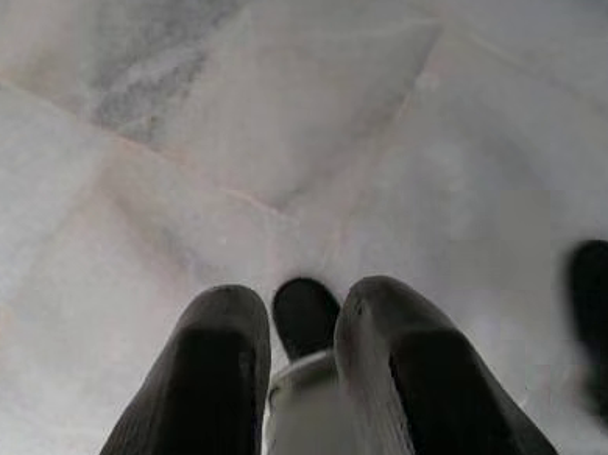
1. distance from camera to the spot at x=175, y=61 in centimeters?
roughly 66.3 cm
2. Ranking the spot at x=445, y=328 and the spot at x=529, y=133 by distance from the camera, which comes out farther?
the spot at x=529, y=133
3. From the camera, how far is the spot at x=261, y=273 in centimeters?
roughly 66.1 cm
4. Range to the spot at x=501, y=74 in centimeters?
roughly 66.2 cm
